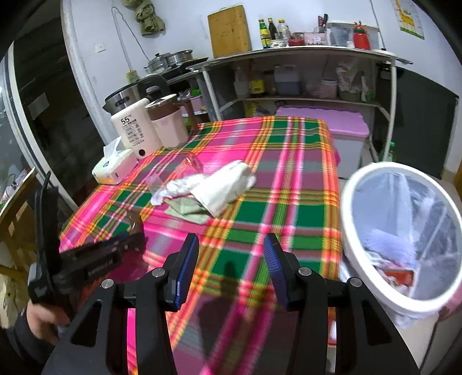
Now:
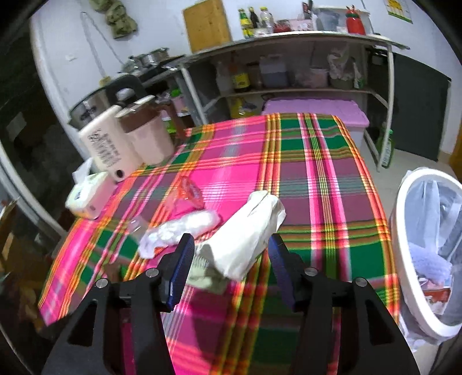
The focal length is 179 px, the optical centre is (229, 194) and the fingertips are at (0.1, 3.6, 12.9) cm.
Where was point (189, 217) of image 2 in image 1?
[190, 177]
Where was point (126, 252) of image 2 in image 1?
[141, 203]
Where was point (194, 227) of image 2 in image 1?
[192, 184]
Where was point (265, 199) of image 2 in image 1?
[239, 164]
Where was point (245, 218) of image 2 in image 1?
[223, 174]
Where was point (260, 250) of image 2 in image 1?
[232, 198]
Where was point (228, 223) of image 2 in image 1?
[212, 176]
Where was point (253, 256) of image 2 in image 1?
[226, 199]
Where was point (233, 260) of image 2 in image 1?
[211, 197]
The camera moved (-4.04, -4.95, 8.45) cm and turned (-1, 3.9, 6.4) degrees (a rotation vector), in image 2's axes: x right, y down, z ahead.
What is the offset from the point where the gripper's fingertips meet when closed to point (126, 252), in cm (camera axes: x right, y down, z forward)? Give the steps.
In image 1: (141, 203)
Lens distortion: too large to triangulate
Estimated depth ≈ 21.0 cm
Right of the camera ≈ -14.4 cm
Down from the camera ≈ 8.1 cm
From the fingertips = (right, down, depth) - fingertips = (-14.4, 8.1, 21.0) - (0.1, 3.6, 12.9) = (-14.5, 4.5, 8.1) cm
Between the fingers? no
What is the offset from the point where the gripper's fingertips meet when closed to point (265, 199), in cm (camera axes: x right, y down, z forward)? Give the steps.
In image 1: (239, 164)
Lens distortion: small
Without the rotation = (239, 164) rotated by (1, -3.9, -6.4) degrees = (223, 161)
Parallax in x = 223 - 265 = -42 px
Pixels from centre = 223 - 229 = -6 px
Depth = (focal length · move right - pixels from centre · move ahead) / parallax = (179 · (-4.04) - (-6) · 8.45) / (-42) = (-723.16 - (-50.7)) / (-42) = -672.46 / (-42) = 16.0 cm
Right of the camera = (x - centre x) · depth / focal length = (265 - 229) · 16.0 / 179 = 3.2 cm
Down from the camera = (y - centre y) · depth / focal length = (199 - 194) · 16.0 / 179 = 0.4 cm
From the fingertips = (right, down, depth) - fingertips = (3.2, 0.4, 16.0) - (0.1, 3.6, 12.9) = (3.1, -3.2, 3.1) cm
Between the fingers? no
